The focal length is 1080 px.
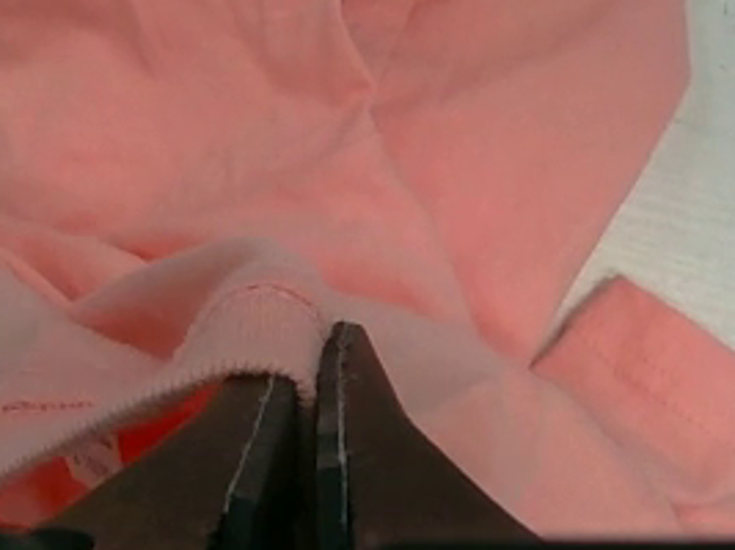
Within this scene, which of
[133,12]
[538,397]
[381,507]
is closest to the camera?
[381,507]

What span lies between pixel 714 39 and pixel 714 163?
0.125ft

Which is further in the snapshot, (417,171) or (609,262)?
(609,262)

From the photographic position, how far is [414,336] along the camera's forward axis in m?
0.237

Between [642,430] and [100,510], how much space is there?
0.240 metres

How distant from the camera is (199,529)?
8.2 centimetres

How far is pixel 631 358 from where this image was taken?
309mm

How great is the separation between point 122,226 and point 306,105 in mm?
56

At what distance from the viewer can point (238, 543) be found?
8.6 centimetres

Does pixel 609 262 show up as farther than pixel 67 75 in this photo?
Yes

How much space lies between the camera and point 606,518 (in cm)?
24.9

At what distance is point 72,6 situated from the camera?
0.887 feet

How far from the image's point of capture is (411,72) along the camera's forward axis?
0.286 meters

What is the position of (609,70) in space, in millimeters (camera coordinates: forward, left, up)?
(297, -67, 57)

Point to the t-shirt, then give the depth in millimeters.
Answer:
(141, 133), 274 millimeters

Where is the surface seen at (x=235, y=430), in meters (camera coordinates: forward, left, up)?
(0.106, 0.013, -0.015)

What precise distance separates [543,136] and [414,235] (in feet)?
0.174

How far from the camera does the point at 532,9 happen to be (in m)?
0.298
